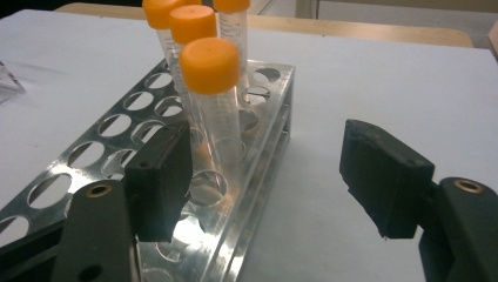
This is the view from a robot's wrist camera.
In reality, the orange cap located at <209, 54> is 0.019 m wide.
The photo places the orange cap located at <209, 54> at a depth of 0.086 m.
